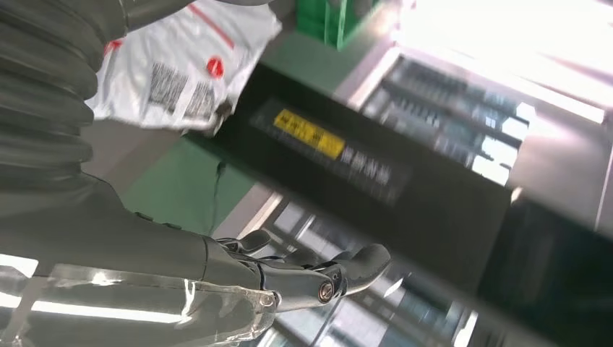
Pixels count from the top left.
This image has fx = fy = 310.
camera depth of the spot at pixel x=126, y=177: 16 in
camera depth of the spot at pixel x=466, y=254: 13 in
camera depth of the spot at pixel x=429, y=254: 13 in
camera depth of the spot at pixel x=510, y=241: 14 in
